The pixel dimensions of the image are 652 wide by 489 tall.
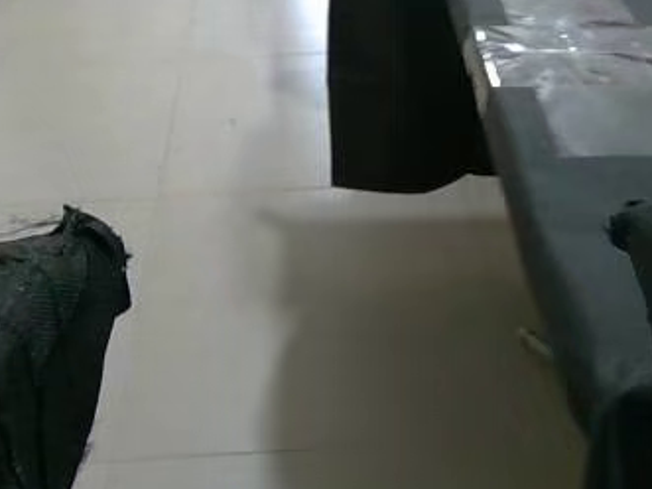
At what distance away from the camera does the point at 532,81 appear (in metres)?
0.295

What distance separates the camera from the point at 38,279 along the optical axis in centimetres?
8.2

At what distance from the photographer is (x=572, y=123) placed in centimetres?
27.1

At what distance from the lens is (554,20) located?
0.334m

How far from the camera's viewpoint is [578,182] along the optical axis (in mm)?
245

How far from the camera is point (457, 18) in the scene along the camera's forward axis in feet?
1.174

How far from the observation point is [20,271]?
0.083 meters

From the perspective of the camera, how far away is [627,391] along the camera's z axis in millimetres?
162

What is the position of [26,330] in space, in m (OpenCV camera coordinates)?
(-0.028, 0.008, 0.076)

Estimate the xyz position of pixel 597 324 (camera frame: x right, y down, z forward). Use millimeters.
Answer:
(66, 19, 197)

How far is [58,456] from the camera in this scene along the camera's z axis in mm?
82

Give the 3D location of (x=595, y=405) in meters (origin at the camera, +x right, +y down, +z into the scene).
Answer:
(0.057, 0.033, 0.172)
